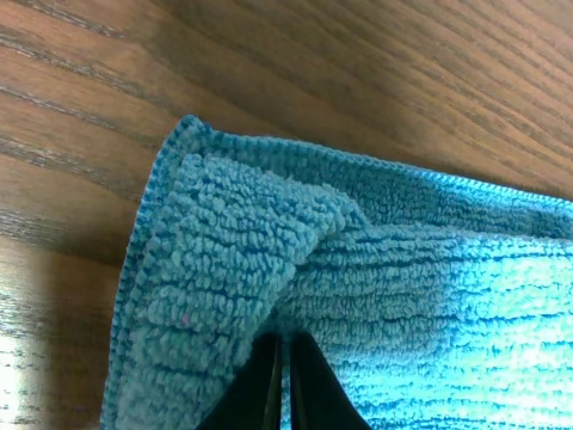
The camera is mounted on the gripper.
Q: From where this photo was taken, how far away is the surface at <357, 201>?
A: about 0.110m
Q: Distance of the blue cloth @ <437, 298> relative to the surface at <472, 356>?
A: about 0.024m
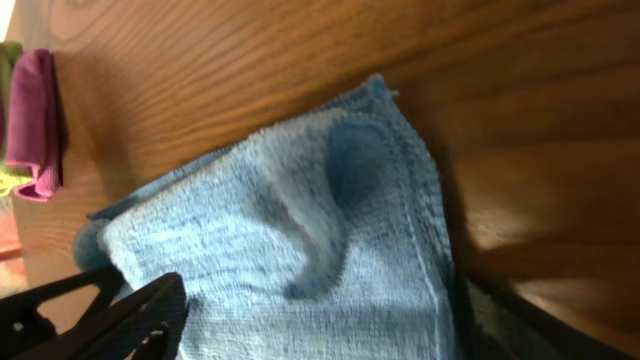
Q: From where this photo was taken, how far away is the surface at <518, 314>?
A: about 0.069m
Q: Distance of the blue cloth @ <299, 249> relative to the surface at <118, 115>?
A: about 0.209m
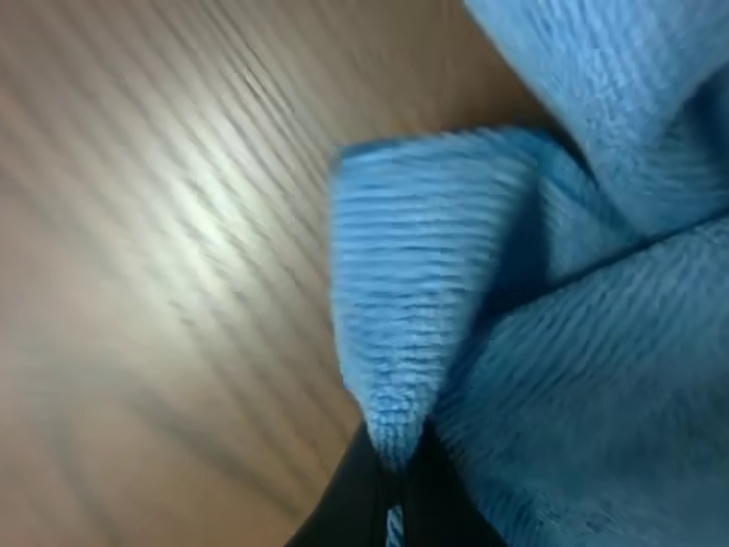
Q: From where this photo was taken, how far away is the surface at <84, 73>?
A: about 0.117m
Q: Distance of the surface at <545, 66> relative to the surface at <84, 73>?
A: about 0.103m
